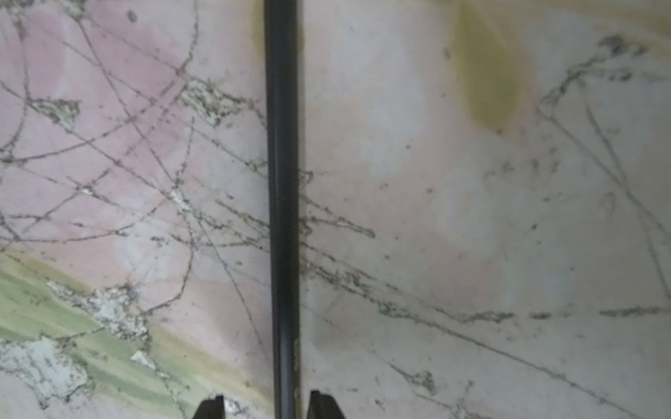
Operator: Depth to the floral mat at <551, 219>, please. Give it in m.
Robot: The floral mat at <551, 219> sits about 0.110 meters away.
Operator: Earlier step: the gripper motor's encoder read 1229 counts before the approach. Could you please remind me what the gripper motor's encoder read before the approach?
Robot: 1229 counts.
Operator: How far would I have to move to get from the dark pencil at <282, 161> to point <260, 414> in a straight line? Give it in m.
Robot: About 0.074 meters, straight-line.
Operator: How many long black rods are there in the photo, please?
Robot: One.
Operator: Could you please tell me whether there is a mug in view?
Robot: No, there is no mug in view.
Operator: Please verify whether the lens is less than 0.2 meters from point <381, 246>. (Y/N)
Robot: Y
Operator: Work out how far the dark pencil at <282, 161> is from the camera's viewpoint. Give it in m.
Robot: About 0.092 meters.
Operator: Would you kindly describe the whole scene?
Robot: A long, thin black object lies across a worn surface with a faded pink, white, green and yellow pattern. The surface is covered in dark scratches and chipped patches. Two dark tips, likely the gripper's, show at the bottom edge.
